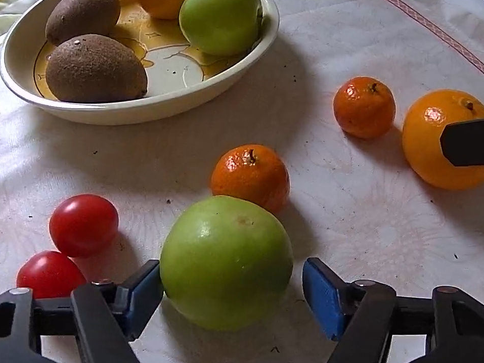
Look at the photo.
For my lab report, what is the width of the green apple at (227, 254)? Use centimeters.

4.5 centimeters

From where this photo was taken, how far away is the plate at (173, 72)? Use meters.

0.238 meters

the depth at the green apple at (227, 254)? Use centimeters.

11.9 centimeters

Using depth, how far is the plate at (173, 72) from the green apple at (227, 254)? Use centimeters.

15.7 centimeters

